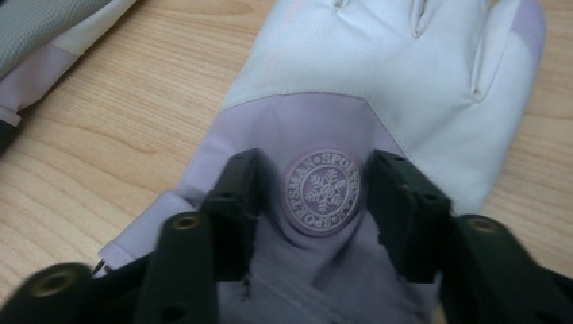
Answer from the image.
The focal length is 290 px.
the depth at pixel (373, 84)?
0.097 m
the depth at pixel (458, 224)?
0.065 m
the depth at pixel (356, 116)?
0.095 m
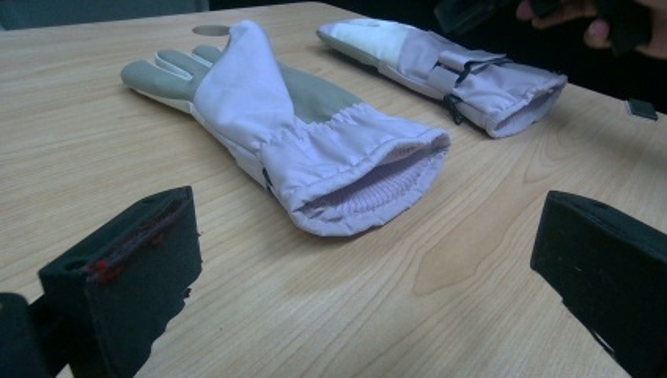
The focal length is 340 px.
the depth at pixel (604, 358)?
0.137 m
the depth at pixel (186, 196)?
0.082 m
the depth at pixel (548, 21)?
0.283 m
